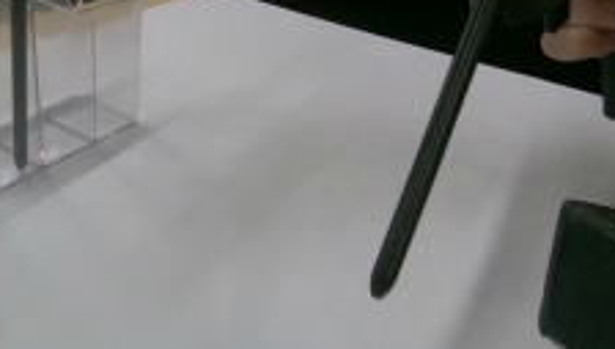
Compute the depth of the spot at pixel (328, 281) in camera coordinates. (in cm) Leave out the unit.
28.5

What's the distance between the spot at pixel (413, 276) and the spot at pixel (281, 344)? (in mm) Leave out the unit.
84

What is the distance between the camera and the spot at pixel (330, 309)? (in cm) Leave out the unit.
27.0

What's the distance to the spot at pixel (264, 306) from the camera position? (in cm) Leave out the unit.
26.2

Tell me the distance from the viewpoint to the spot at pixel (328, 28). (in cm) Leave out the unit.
60.4

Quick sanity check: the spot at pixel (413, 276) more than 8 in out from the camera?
yes

